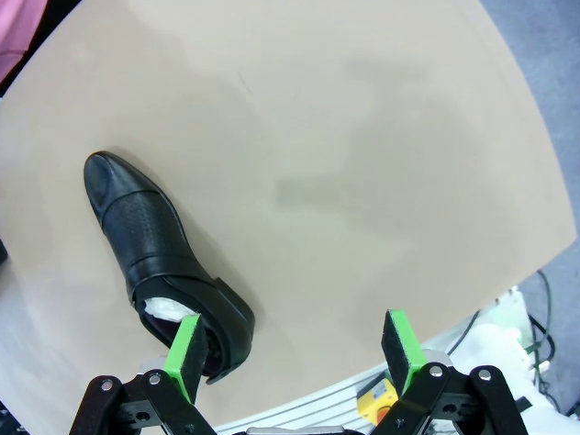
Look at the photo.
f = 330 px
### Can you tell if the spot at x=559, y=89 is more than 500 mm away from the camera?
yep

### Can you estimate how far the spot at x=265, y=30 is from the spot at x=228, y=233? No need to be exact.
217 mm or so.

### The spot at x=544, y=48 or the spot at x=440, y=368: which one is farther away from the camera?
The spot at x=544, y=48 lies farther out.

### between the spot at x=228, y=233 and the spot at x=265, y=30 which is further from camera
The spot at x=228, y=233 is further.

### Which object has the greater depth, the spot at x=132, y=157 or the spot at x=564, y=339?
The spot at x=564, y=339 sits farther back.

